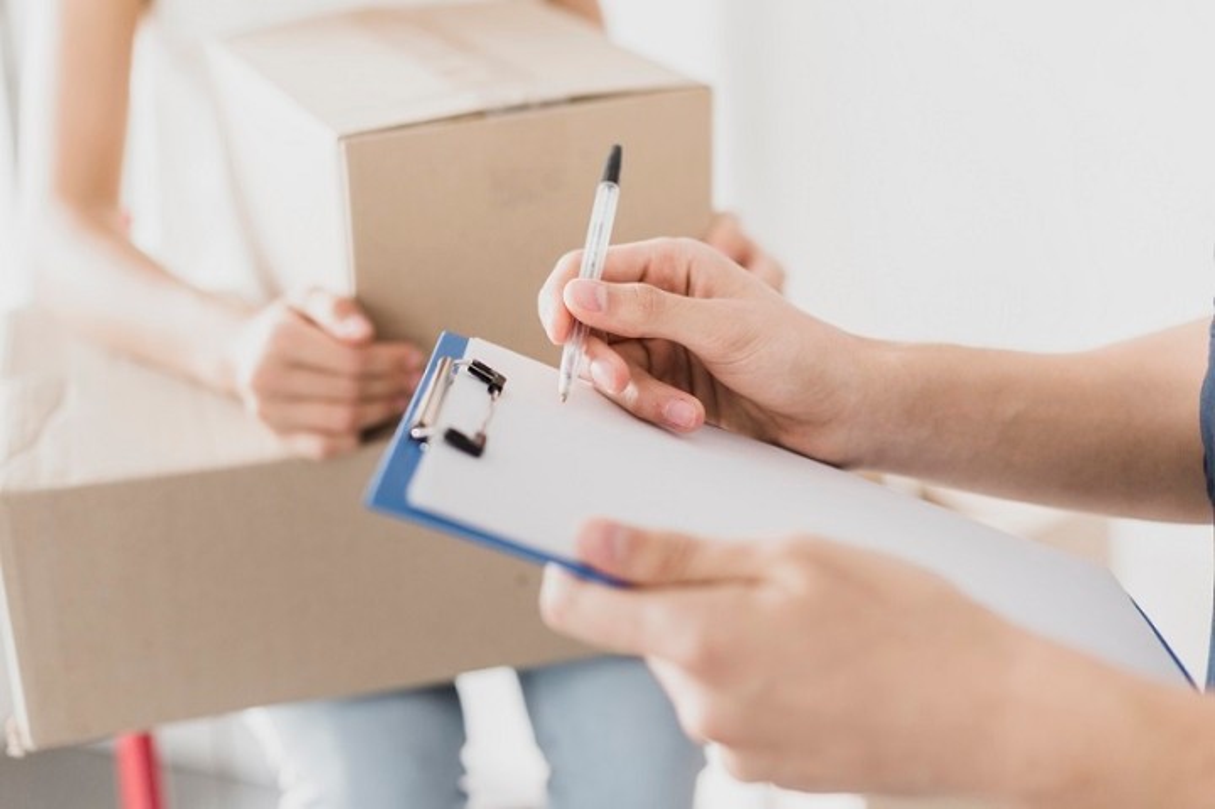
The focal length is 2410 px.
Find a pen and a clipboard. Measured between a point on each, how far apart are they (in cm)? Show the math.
Pen: pixel (591, 260), depth: about 106.9 cm
Clipboard: pixel (704, 488), depth: about 95.7 cm
Difference across the image: about 10.7 cm
Depth difference = 106.9 - 95.7 = 11.2 cm
Total distance = sqrt(difference across the image^2 + depth difference^2) = sqrt(10.7^2 + 11.2^2) = 15.5 cm
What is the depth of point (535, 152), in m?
1.279
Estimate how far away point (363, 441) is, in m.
1.323
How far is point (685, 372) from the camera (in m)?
1.153
